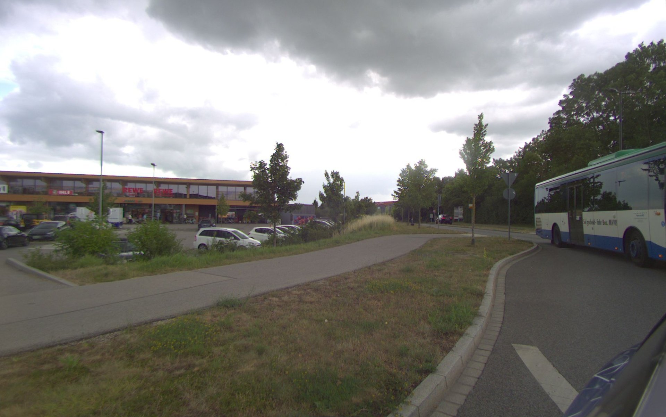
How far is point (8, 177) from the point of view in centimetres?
5890

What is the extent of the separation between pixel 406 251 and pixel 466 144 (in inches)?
216

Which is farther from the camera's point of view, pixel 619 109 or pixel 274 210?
pixel 619 109

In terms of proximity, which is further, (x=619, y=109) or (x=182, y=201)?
(x=182, y=201)

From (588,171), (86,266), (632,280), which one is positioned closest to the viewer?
(632,280)

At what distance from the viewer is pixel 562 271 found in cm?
822

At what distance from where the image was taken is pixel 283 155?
1885cm

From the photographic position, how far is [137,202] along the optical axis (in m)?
56.9

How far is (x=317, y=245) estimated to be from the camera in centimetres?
1345

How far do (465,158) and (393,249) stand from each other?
514cm

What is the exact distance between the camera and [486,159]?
14.6m

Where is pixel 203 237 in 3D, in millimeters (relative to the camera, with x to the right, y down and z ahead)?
(-8029, 2041, 22050)

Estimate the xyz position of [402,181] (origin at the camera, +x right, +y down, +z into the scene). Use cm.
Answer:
(805, -238, 3769)

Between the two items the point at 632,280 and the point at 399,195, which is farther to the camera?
the point at 399,195

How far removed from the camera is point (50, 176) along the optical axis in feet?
196

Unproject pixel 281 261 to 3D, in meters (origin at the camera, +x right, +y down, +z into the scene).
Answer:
(-1.27, 1.47, 9.24)

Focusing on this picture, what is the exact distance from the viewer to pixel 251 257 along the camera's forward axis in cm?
1018

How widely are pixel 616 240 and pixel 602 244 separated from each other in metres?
0.92

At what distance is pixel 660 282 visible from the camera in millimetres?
6898

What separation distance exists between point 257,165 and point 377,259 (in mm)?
10288

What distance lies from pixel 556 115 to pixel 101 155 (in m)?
44.5

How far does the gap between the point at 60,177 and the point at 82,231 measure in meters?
62.0

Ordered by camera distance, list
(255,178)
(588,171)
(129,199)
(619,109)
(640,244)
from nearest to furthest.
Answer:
1. (640,244)
2. (588,171)
3. (255,178)
4. (619,109)
5. (129,199)
